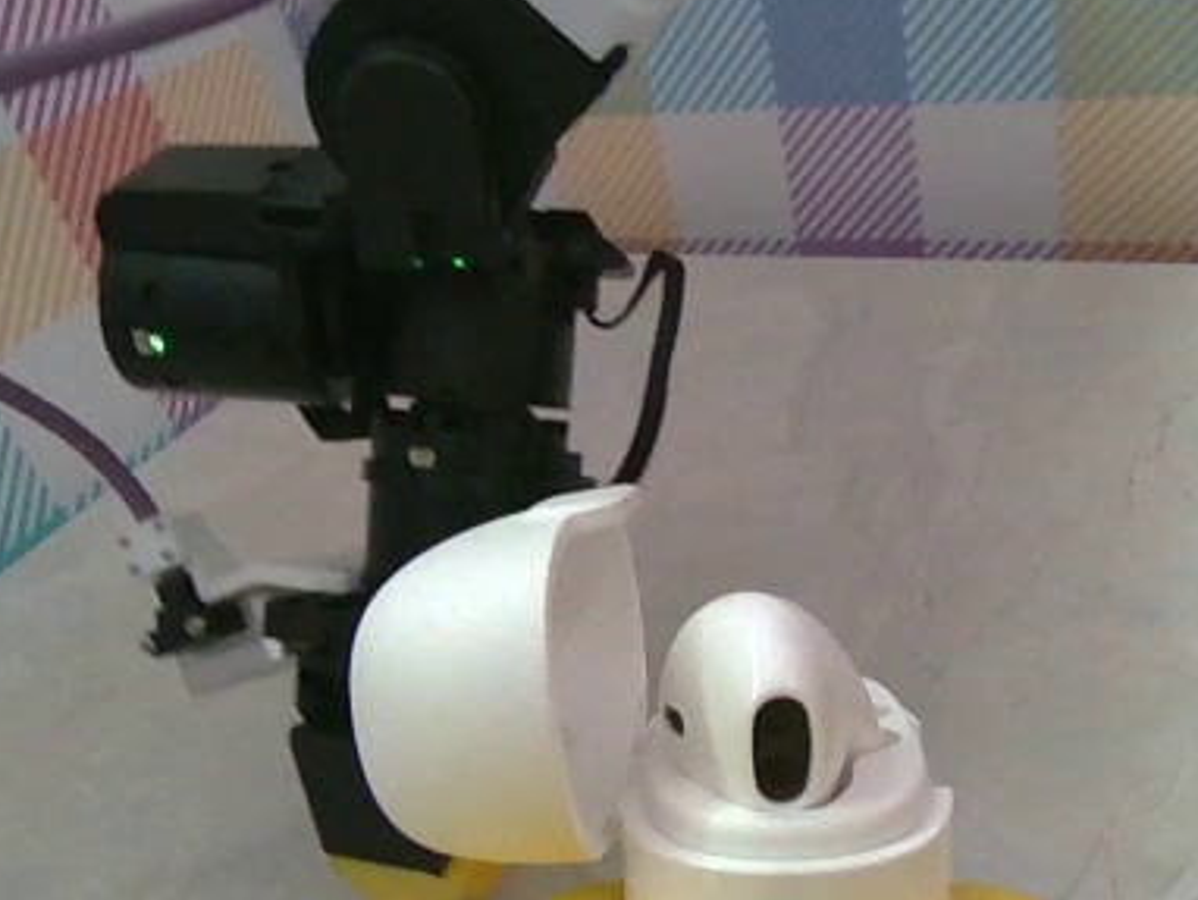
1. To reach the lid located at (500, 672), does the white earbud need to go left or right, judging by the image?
left
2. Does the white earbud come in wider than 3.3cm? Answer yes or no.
No
